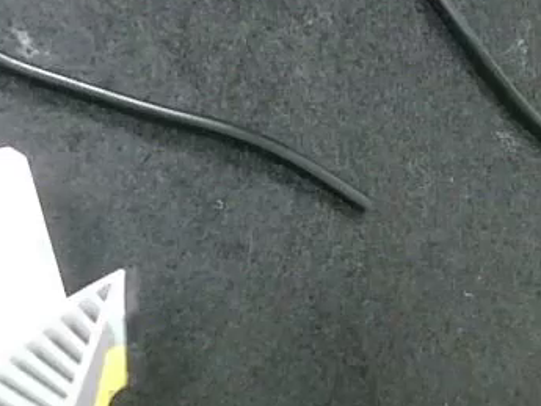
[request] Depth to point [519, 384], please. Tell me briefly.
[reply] Point [519, 384] lies at roughly 19.1 centimeters from the camera.
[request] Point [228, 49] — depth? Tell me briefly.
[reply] Point [228, 49] sits 17.9 centimeters from the camera.
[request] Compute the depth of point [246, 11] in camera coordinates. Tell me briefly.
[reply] The estimated depth of point [246, 11] from the camera is 18.5 centimeters.
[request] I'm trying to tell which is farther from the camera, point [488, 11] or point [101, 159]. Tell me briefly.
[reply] When point [488, 11] and point [101, 159] are compared by camera distance, the farther is point [488, 11].
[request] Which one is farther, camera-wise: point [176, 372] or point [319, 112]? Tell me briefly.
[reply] Between point [176, 372] and point [319, 112], the object deeper in the scene is point [319, 112].
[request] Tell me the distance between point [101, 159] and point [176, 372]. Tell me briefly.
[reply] The distance of point [101, 159] from point [176, 372] is about 5.0 centimeters.
